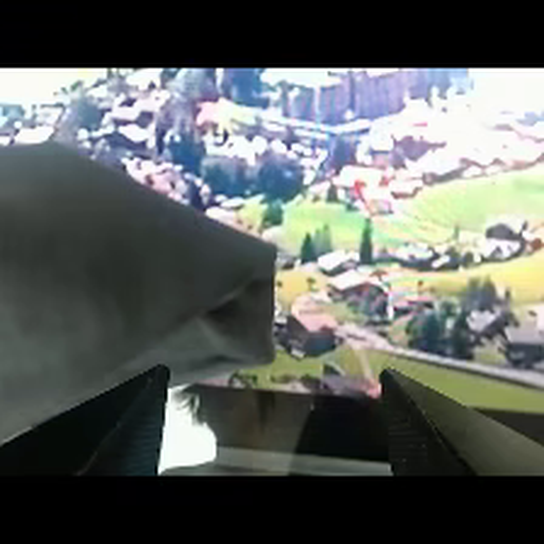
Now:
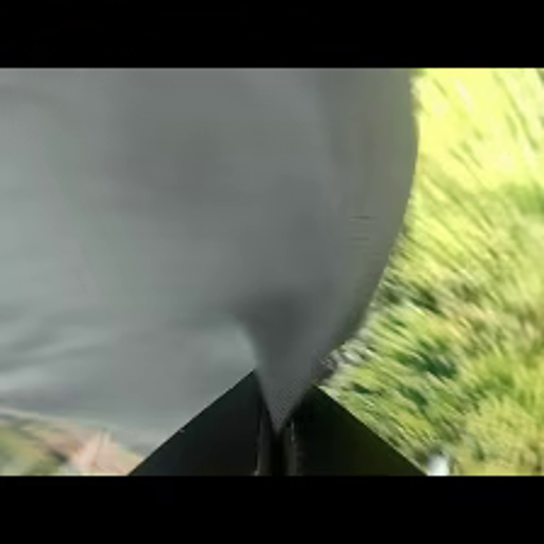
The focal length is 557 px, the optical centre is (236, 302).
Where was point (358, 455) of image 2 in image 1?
on the gripper
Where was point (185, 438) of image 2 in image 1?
on the gripper
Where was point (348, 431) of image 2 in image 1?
on the gripper
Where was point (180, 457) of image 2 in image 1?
on the gripper
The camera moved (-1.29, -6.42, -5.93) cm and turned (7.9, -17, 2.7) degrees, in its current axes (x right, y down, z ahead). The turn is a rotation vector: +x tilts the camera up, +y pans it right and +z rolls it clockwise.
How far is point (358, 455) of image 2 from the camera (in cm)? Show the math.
Same point in image 1: it moves with the camera, so can't triangulate
Depth ~ 10.8 cm
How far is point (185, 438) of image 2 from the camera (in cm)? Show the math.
Same point in image 1: it moves with the camera, so can't triangulate
Depth ~ 11.5 cm
